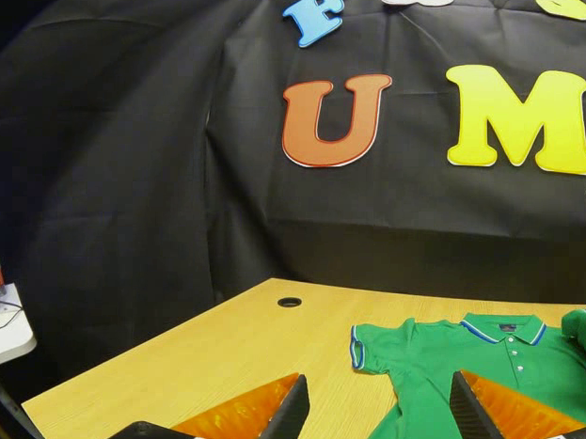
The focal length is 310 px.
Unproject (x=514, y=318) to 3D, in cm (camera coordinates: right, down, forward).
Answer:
(38.7, 19.7, 40.2)

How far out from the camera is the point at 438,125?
1.897 ft

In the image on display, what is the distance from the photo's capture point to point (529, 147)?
18.34 inches

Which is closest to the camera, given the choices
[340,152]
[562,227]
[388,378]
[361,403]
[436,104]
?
[361,403]

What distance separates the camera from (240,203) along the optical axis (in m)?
0.845

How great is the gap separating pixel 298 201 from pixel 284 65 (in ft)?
1.594

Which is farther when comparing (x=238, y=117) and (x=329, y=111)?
(x=238, y=117)

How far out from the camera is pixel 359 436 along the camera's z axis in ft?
0.721

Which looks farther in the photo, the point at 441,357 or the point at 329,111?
the point at 329,111

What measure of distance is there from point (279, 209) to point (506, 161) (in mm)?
545

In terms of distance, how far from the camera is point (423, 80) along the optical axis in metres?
0.600

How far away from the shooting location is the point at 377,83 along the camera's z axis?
26.09 inches

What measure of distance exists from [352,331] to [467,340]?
0.189 meters

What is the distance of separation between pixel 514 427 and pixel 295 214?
0.692m

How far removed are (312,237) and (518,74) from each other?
0.663 meters

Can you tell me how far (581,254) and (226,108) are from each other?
1.040 meters

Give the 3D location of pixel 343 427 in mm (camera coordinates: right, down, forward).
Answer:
(35, 239, 238)

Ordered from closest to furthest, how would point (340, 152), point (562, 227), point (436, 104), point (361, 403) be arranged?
point (361, 403)
point (562, 227)
point (436, 104)
point (340, 152)

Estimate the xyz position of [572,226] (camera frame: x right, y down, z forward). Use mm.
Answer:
(552, -8, 415)

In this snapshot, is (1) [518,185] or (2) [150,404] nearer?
(2) [150,404]

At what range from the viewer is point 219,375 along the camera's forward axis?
0.353m

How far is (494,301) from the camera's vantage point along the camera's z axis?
51.8 cm

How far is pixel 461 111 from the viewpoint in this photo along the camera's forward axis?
54.5 cm
